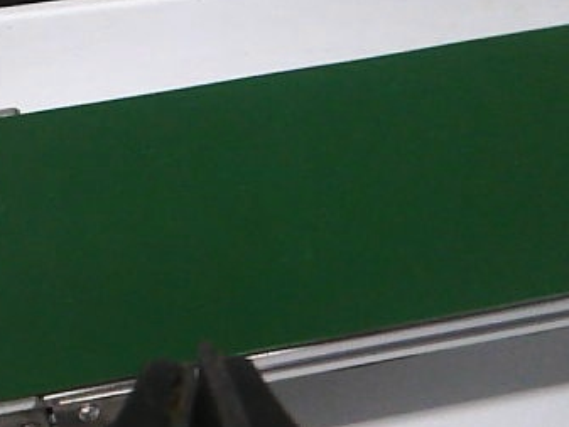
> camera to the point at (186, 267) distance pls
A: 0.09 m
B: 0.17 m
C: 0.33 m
C: 0.33 m
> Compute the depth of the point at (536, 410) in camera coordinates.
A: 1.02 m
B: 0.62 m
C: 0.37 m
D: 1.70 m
C: 0.37 m
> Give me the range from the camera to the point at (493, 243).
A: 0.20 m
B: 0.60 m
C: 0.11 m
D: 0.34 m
D: 0.34 m
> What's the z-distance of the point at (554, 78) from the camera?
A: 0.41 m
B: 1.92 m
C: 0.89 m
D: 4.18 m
A: 0.41 m
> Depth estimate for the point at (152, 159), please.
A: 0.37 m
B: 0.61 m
A: 0.37 m
